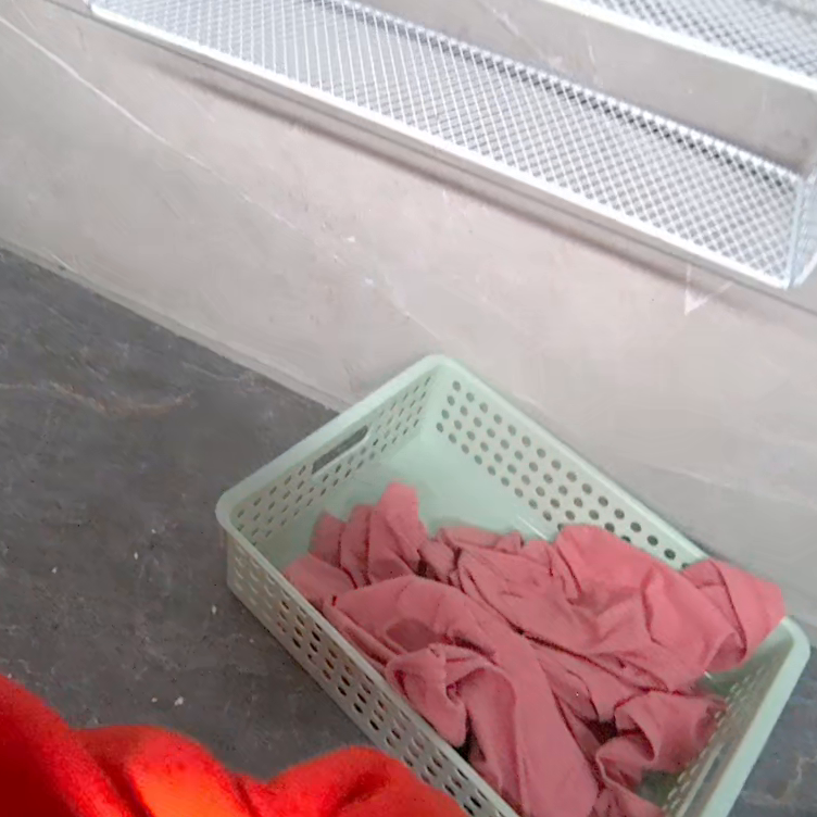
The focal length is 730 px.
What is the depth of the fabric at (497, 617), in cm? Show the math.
True span ≈ 30.2 cm
Opposite edges: (326, 515), (704, 740)
Span in pixels = √((704 - 326)² + (740 - 515)²) = 440 px
Depth = focal length × true span / span in pixels = 730 × 30.2 / 440 = 50.1 cm
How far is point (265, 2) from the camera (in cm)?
46.1
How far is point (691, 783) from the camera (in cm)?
46.2
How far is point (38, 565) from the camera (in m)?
0.532
